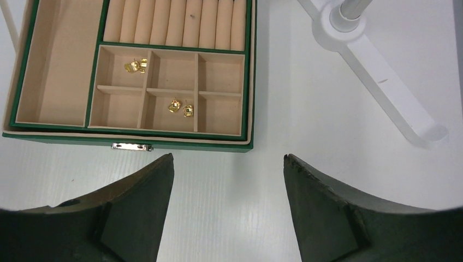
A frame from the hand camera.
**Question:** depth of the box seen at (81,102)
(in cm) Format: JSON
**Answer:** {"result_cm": 23.1}

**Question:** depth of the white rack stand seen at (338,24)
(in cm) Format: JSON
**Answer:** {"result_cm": 27.5}

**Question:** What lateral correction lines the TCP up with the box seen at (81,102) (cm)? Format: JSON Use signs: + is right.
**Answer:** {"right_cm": -14.6}

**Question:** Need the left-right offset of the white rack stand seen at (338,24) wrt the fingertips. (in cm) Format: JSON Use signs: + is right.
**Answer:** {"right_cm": 12.8}

